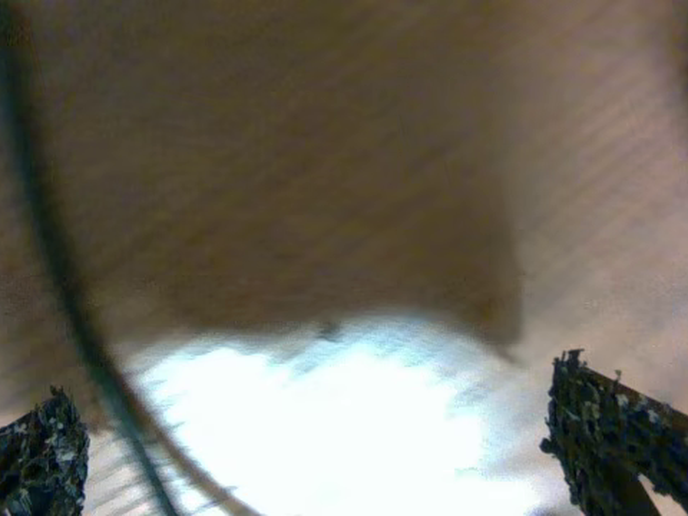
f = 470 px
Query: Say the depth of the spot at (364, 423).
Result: 11.3 centimeters, roughly.
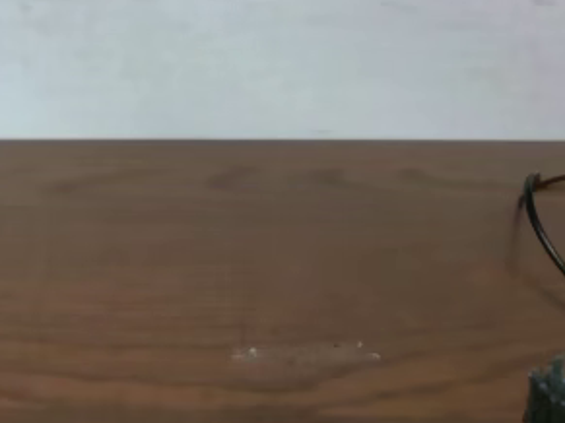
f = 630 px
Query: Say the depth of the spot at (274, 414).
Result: 32.2 centimeters, roughly.
